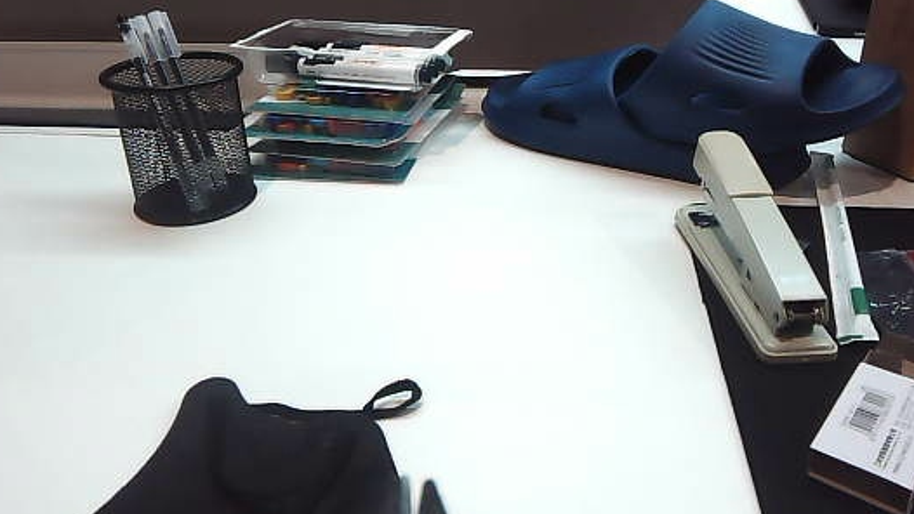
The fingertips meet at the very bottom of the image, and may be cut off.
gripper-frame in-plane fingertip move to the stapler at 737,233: right by 5.5 in, then down by 6.4 in
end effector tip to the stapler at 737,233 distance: 14.3 in
